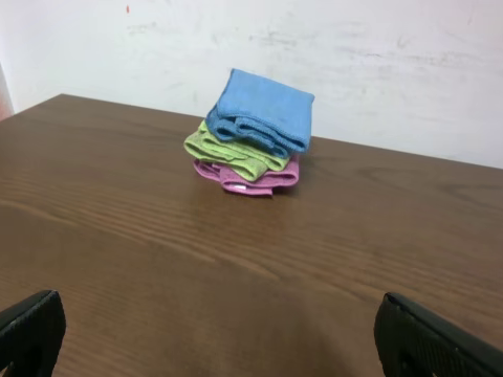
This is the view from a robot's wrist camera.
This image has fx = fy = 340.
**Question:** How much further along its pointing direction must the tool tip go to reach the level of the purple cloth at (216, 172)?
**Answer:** 34 centimetres

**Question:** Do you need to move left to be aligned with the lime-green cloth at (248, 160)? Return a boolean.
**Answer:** false

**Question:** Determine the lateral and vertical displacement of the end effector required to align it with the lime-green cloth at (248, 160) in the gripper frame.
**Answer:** 4 centimetres to the right, 8 centimetres down

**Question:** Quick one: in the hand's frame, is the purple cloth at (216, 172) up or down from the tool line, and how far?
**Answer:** 11 centimetres down

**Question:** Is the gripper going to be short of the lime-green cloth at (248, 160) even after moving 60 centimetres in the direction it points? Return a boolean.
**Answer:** false

